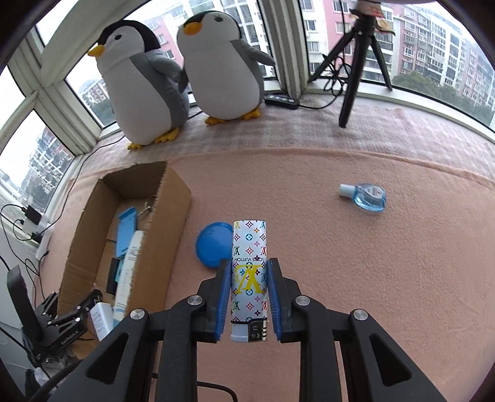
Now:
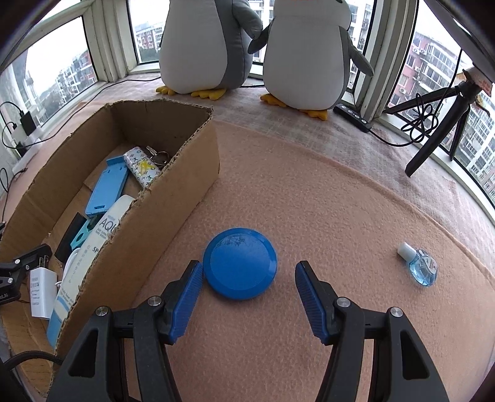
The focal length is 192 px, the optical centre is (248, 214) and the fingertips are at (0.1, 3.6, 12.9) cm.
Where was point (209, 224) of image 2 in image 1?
[196, 229]
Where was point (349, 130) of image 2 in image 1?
[280, 115]
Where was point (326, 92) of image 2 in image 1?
[248, 95]
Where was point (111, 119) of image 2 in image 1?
[107, 187]
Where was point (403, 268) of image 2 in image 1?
[349, 205]
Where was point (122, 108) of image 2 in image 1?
[111, 178]
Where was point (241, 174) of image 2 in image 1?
[206, 189]
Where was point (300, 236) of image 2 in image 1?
[254, 213]
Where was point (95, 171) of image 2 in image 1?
[111, 228]
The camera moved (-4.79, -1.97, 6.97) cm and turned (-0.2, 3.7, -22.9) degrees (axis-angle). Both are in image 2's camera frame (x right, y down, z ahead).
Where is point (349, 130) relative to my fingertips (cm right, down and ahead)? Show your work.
In image 1: (280, 115)
Lens distortion: too large to triangulate
Estimated depth ≈ 23.2 cm
Right of the camera ≈ 14.7 cm
Down from the camera ≈ -12.3 cm
From the fingertips = (right, down, depth) - fingertips = (14.7, -12.3, 23.2) - (0.1, 3.6, 12.9) = (14.6, -15.9, 10.3) cm
Would the fingertips close on that exact spot? no
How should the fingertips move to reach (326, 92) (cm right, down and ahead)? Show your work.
In image 1: (248, 95)
Lens distortion: too large to triangulate
Estimated depth ≈ 20.3 cm
Right of the camera ≈ 10.4 cm
Down from the camera ≈ -16.4 cm
From the fingertips = (right, down, depth) - fingertips = (10.4, -16.4, 20.3) - (0.1, 3.6, 12.9) = (10.3, -20.0, 7.4) cm
Would the fingertips close on that exact spot? no
